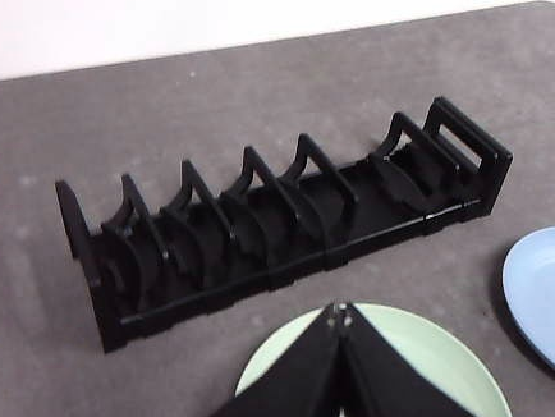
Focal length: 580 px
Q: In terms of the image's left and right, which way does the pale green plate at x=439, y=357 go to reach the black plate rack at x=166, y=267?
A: Left.
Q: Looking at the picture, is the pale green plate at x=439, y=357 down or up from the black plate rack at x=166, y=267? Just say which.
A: Down.
